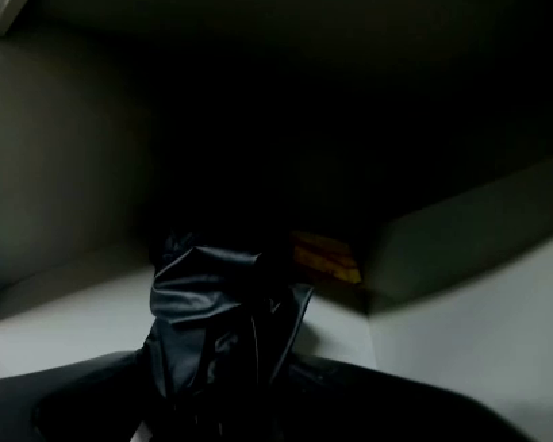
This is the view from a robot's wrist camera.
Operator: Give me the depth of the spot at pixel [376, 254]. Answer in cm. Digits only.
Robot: 27.4
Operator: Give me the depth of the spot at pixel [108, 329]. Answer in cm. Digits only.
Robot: 9.2
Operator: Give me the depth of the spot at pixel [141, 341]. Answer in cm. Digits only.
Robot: 9.7
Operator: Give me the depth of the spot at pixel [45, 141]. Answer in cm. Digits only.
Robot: 8.5
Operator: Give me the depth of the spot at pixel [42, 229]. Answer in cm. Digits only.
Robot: 9.5
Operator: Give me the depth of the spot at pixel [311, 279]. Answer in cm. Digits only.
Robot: 26.8
